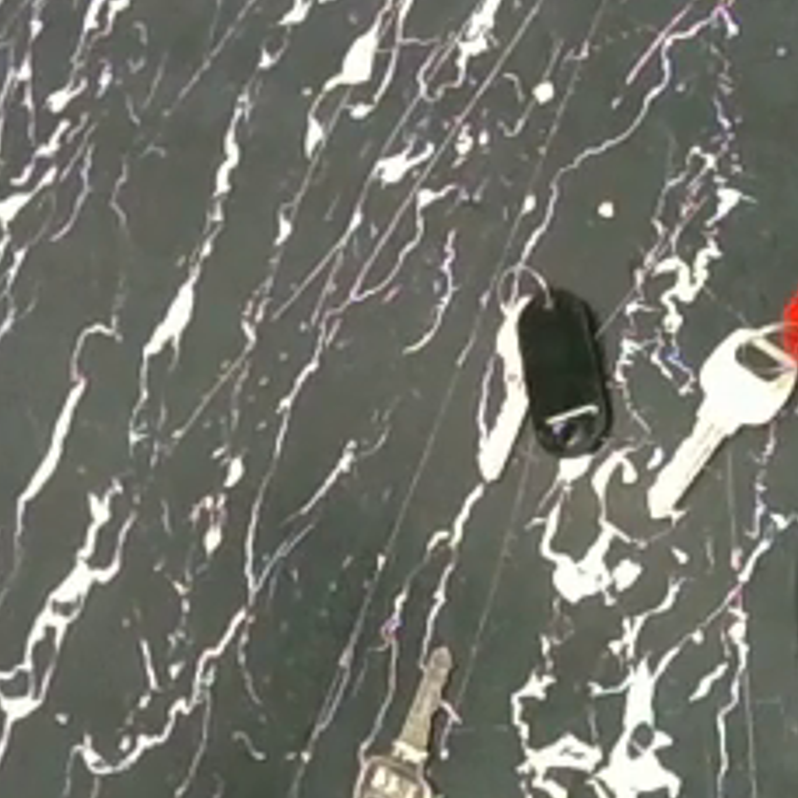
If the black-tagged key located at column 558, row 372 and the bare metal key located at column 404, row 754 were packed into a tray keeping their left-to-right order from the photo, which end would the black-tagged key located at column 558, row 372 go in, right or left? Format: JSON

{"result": "right"}

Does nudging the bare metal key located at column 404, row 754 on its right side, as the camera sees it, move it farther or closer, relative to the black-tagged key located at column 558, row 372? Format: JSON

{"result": "farther"}

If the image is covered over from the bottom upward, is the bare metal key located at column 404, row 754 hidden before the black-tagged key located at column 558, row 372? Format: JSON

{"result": "yes"}

